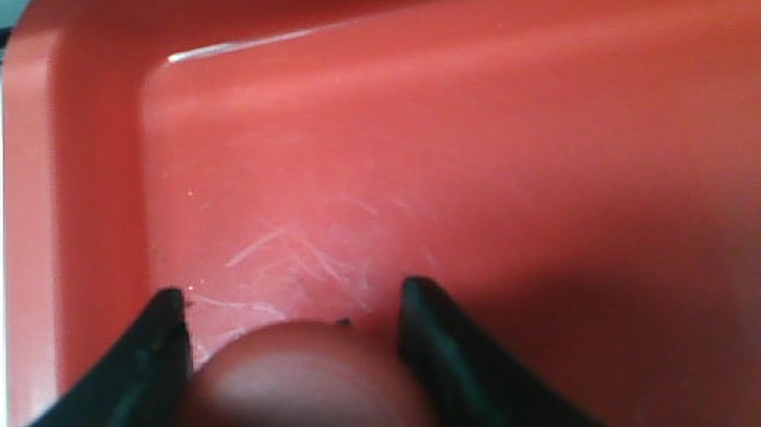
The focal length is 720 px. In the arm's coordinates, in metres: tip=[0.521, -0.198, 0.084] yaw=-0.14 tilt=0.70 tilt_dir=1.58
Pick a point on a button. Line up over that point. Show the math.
Button: at (308, 424)
Spot straight below the gripper: (306, 341)
Offset right in the image ≈ 0.003 m
Offset up in the image ≈ -0.012 m
Image right, in the arm's axes = (cos(yaw), sin(yaw)) = (cos(-0.14), sin(-0.14)) = (0.990, -0.140)
Image up, in the arm's axes = (-sin(yaw), cos(yaw)) = (0.140, 0.990)
Move = offset right × image right + offset up × image up = 0.003 × (0.990, -0.140) + (-0.012) × (0.140, 0.990) = (0.001, -0.012) m
Target = tip + move = (0.521, -0.198) + (0.001, -0.012) = (0.522, -0.210) m
Distance to move = √(0.001² + (-0.012)²) = 0.012 m
Lined up already (within 0.02 m)? 0.012 < 0.02, so yes
